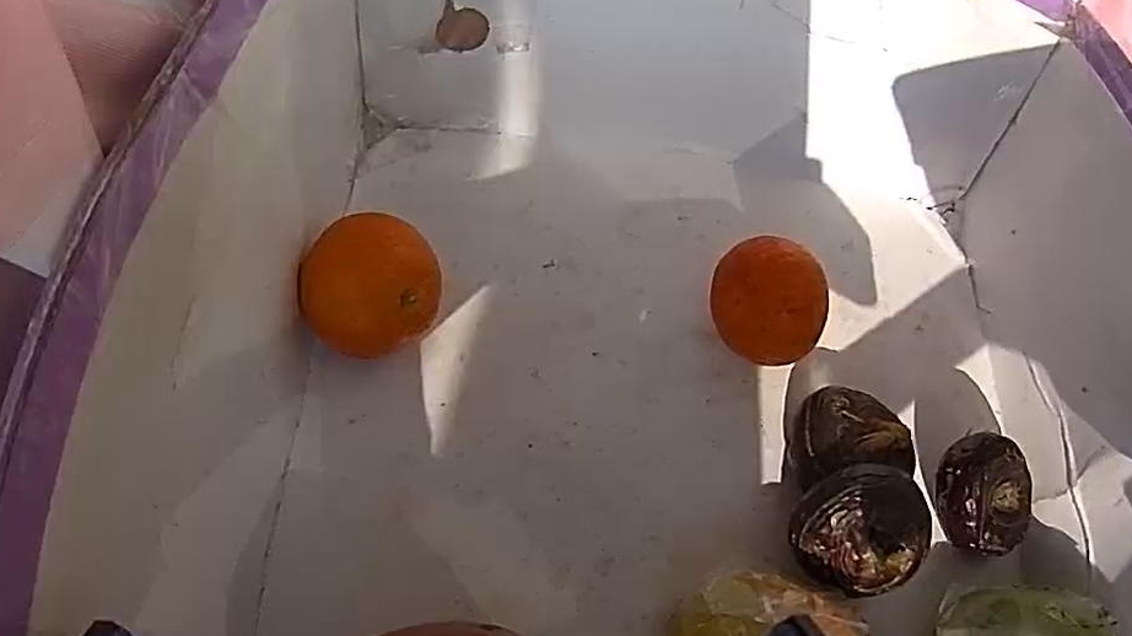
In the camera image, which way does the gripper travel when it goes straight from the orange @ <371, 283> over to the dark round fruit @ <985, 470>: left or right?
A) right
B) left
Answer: A
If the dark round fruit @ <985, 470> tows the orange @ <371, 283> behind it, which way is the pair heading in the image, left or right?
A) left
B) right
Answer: B
